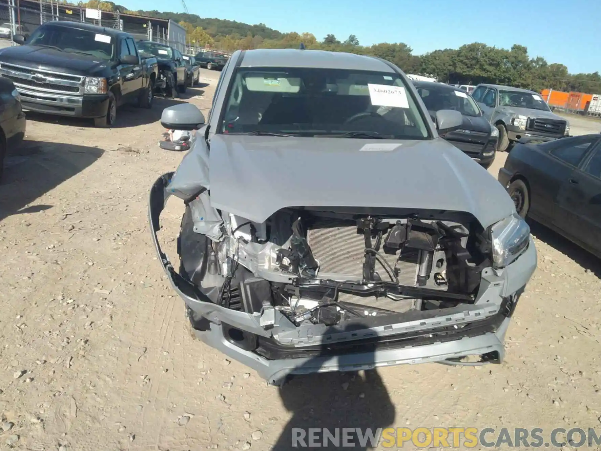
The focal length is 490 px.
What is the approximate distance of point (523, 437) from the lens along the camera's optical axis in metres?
2.87

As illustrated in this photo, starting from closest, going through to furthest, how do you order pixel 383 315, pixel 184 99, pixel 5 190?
1. pixel 383 315
2. pixel 5 190
3. pixel 184 99

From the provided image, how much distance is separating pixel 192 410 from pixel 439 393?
1.56m

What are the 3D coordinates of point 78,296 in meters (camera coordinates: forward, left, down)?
(3.85, 1.75, 0.56)

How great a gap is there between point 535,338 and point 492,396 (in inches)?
37.3

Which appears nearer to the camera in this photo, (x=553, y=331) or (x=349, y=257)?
(x=349, y=257)

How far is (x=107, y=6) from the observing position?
229 feet

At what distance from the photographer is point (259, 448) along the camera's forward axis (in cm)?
264

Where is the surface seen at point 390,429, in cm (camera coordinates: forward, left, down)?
(285, -53, 119)

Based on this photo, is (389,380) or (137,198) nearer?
(389,380)

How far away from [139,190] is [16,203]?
1432 millimetres

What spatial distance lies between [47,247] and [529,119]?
12562 mm

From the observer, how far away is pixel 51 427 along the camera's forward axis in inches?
104

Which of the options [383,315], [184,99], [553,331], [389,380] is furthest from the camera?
[184,99]

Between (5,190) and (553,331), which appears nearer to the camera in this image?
(553,331)

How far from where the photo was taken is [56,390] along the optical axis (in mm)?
2884

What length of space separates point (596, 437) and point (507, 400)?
510mm

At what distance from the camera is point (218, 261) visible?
9.54 feet

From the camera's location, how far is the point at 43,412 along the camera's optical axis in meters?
2.72

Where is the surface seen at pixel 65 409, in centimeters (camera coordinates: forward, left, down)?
(276, 133, 104)

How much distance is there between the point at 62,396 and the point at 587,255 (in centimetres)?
575

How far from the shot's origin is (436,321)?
8.47ft

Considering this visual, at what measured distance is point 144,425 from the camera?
2715mm
